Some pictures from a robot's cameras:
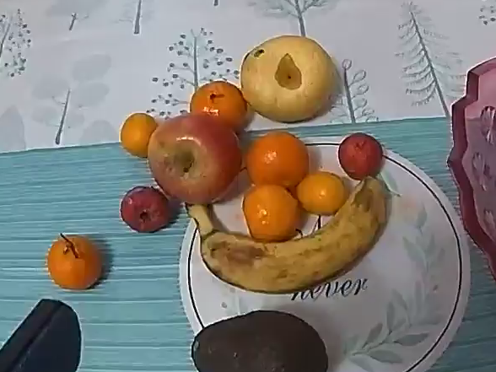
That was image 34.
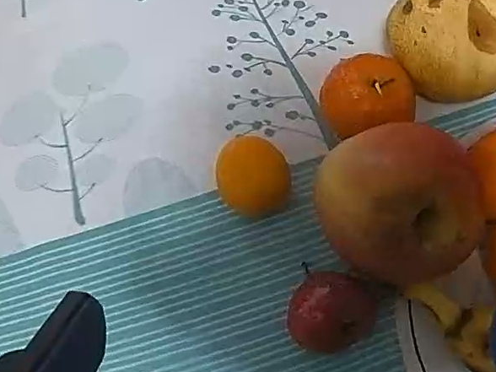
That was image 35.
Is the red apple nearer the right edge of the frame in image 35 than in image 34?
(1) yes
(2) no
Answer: (1)
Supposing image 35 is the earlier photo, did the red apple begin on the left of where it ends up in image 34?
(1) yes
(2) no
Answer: (2)
